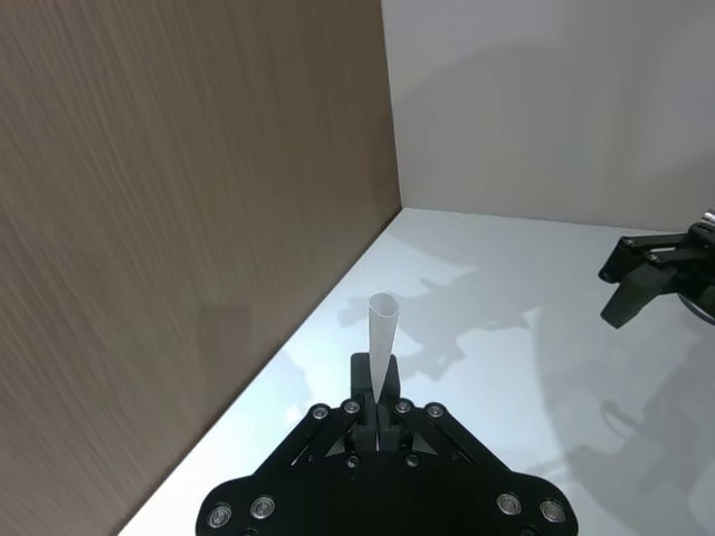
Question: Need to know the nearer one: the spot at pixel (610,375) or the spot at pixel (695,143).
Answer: spot at pixel (610,375)

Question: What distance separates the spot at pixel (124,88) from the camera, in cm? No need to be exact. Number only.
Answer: 31

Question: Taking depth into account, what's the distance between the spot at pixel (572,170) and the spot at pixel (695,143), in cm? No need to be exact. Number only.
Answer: 14

